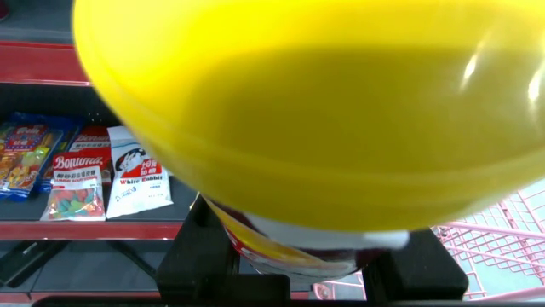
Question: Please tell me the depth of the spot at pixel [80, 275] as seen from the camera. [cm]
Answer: 89.4 centimetres.

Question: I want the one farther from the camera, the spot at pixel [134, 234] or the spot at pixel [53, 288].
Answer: The spot at pixel [53, 288].

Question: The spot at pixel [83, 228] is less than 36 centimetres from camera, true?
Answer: No.

